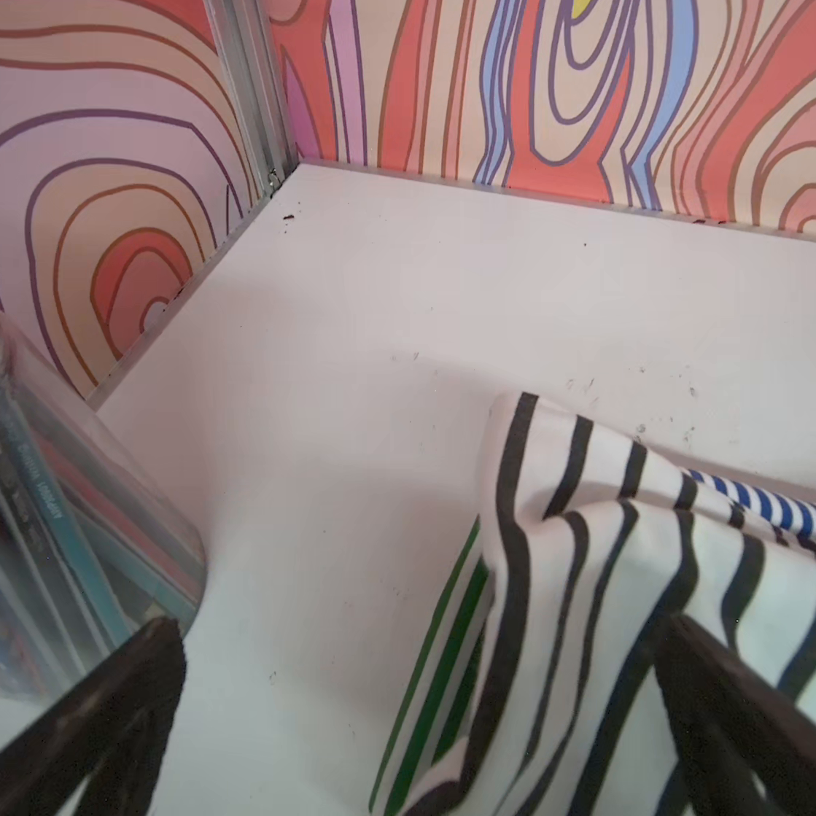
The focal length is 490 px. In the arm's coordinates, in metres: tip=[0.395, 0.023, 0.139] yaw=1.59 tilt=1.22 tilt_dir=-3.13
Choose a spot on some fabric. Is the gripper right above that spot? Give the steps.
Fabric: at (774, 608)
Going straight down, the gripper lands at: (415, 739)
Offset right in the picture ≈ 0.086 m
Offset up in the picture ≈ 0.012 m
Picture right, in the arm's axes = (cos(yaw), sin(yaw)) = (cos(1.59), sin(1.59)) = (-0.019, 1.000)
Picture up, in the arm's axes = (-sin(yaw), cos(yaw)) = (-1.000, -0.019)
Move = offset right × picture right + offset up × picture up = 0.086 × (-0.019, 1.000) + 0.012 × (-1.000, -0.019) = (-0.014, 0.086) m
Target = tip + move = (0.395, 0.023) + (-0.014, 0.086) = (0.381, 0.109) m
Length of the move = √((-0.014)² + 0.086²) = 0.087 m
Lined up (within 0.02 m)? 0.087 ≥ 0.02, so no
